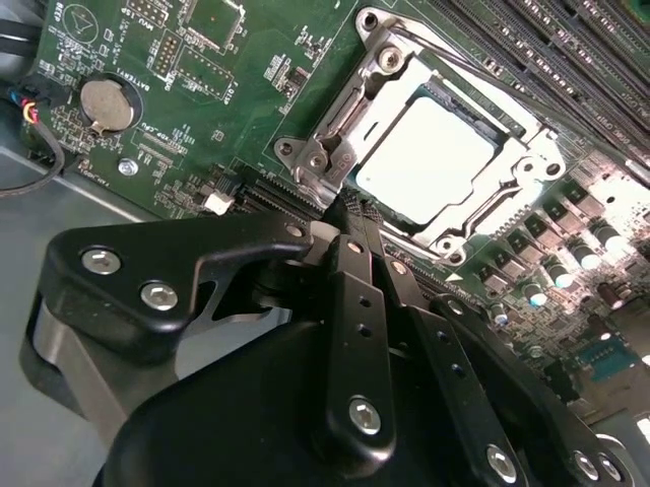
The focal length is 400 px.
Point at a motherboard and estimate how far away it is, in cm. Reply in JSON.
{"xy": [206, 107], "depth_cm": 15.7}
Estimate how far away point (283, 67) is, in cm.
14.7
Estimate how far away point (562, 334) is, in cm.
21.6
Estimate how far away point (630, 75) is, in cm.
14.0
